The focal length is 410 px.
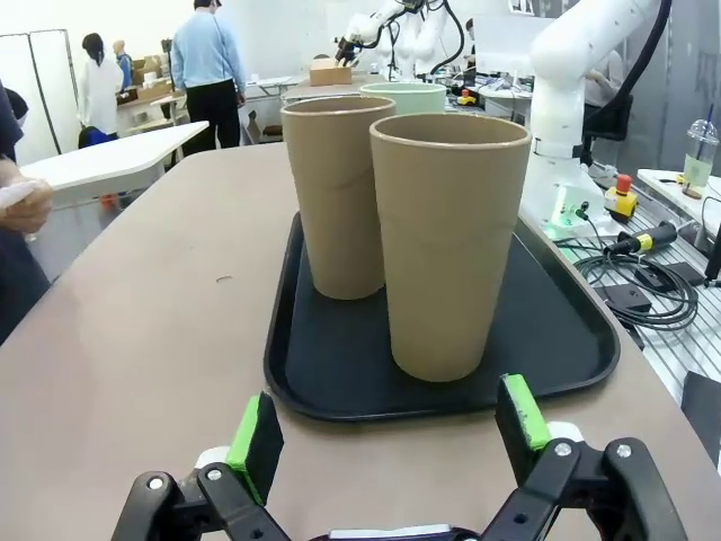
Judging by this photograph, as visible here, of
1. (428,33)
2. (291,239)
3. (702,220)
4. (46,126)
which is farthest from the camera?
(46,126)

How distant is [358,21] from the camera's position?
1.675 metres

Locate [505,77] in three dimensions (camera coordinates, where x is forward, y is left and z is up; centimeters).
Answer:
(207.4, -85.4, 113.4)

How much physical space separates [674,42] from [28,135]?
20.993 ft

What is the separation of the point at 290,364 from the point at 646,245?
2.299ft

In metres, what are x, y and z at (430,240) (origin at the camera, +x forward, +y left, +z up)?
(0.201, -0.036, 0.016)

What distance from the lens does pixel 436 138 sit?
241 mm

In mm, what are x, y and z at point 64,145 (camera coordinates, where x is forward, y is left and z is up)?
(4079, 3724, 1619)

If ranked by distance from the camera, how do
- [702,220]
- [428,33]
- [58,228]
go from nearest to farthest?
[702,220] → [428,33] → [58,228]

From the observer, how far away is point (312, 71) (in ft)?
7.227

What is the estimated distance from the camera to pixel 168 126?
11.848 feet

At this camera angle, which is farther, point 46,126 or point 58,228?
point 46,126

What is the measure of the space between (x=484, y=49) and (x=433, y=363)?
7.767ft

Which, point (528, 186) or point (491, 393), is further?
point (528, 186)

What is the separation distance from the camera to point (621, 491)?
6.9 cm

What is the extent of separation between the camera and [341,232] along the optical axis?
12.11 inches

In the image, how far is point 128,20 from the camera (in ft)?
12.807

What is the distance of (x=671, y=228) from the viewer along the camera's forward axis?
681 mm

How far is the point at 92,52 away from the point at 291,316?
407.3cm

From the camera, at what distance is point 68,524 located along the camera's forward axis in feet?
0.542

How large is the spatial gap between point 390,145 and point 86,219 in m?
3.919

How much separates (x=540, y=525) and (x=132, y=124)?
4.681m

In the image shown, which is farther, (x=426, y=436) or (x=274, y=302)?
(x=274, y=302)
